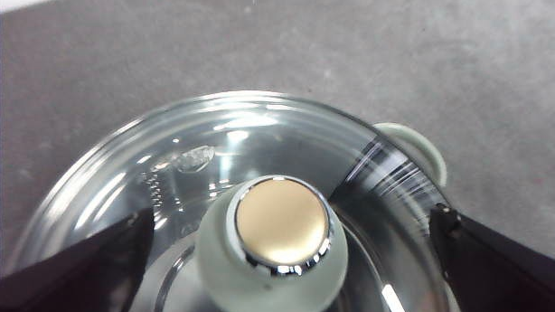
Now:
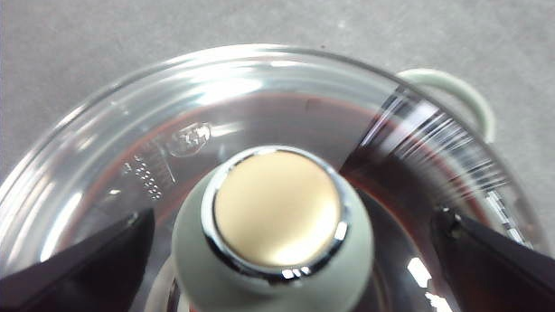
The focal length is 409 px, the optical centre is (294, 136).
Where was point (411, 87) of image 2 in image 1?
[386, 138]
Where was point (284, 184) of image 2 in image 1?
[289, 202]
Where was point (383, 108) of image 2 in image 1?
[363, 153]
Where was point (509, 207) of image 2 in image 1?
hidden
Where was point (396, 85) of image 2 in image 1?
[374, 135]
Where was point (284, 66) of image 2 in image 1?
[285, 109]
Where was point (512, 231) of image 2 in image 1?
hidden
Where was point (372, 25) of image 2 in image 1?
[354, 78]
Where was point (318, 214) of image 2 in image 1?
[312, 226]
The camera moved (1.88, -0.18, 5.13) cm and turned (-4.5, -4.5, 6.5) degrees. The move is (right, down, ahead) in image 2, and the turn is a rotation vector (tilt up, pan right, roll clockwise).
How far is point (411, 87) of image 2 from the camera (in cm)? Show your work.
Match in image 1: (386, 138)
Lens distortion: small
Without the rotation = (386, 138) rotated by (4.5, 4.5, -6.5) degrees = (419, 93)
Disparity in x = 419 - 411 = 8 px, too small to triangulate
Depth by eye ≈ 23.5 cm
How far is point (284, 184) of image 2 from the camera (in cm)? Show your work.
Match in image 1: (289, 202)
Lens distortion: small
Without the rotation = (289, 202) rotated by (4.5, 4.5, -6.5) degrees = (327, 168)
Disparity in x = 327 - 284 = 43 px
Pixels from centre = 327 - 294 = 33 px
Depth = (focal length × move right - pixels from centre × move ahead) / disparity = (409 × 1.88 - 33 × 5.13) / 43 = (768.92 - 169.29) / 43 = 599.63 / 43 = 13.9 cm
